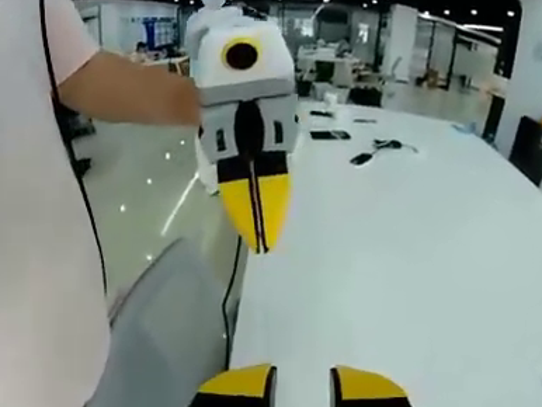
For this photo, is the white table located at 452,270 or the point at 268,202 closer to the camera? Looking at the white table located at 452,270 and the point at 268,202, the camera sits closer to the point at 268,202.
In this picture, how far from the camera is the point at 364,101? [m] Relative to the camera, the point at 364,101 sits at a depth of 4.658 m.
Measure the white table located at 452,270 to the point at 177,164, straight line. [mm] The straight-line distance between the white table located at 452,270 and the point at 177,164 is 2897 mm.
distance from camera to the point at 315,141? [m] The distance from the camera to the point at 315,141 is 1.154 m.
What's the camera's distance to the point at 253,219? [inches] From the lens, the point at 253,219 is about 7.1 in away.
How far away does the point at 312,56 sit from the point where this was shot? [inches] The estimated depth of the point at 312,56 from the camera is 206.6 in.
